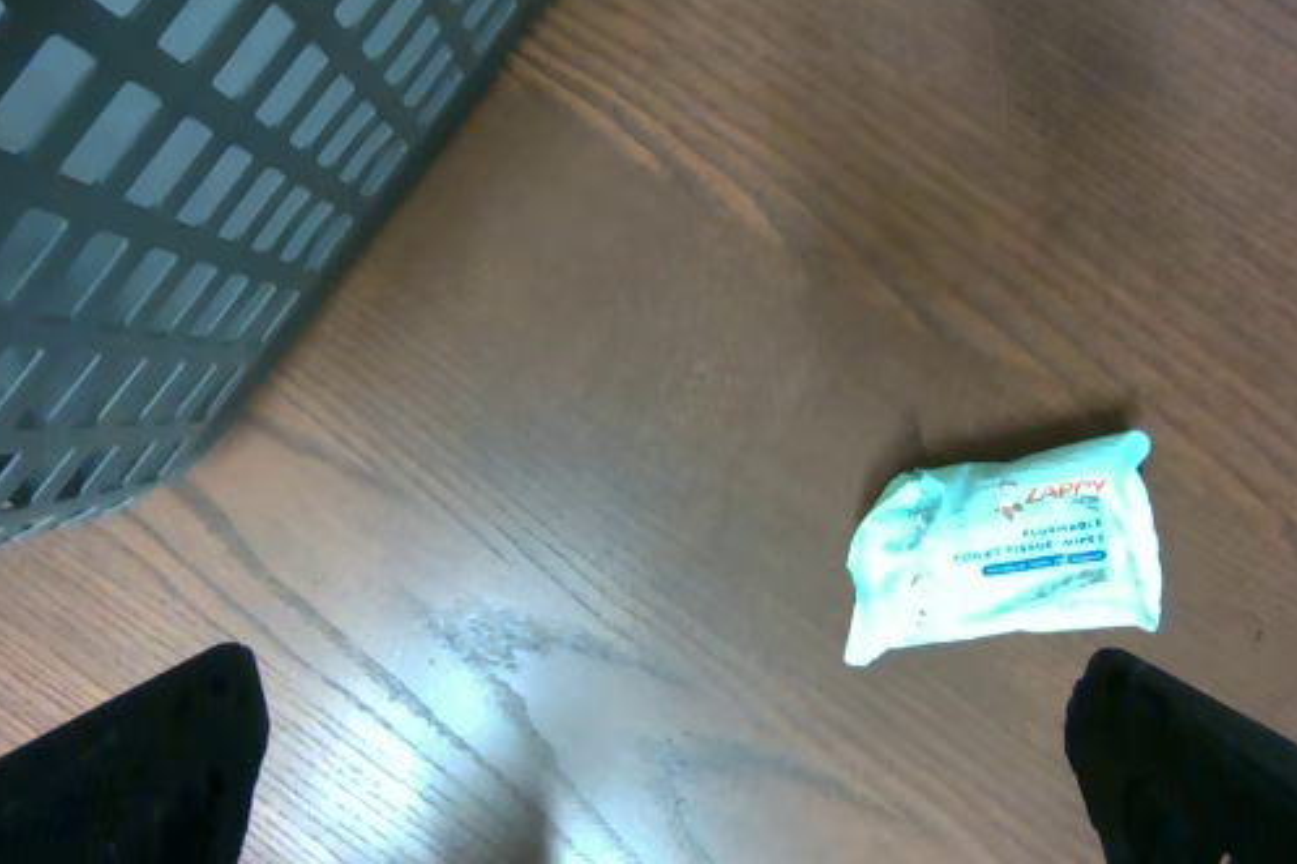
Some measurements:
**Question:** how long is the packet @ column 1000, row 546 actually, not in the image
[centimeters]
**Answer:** approx. 11.9 centimetres

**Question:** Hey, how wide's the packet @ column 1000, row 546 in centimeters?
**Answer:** approx. 6.6 centimetres

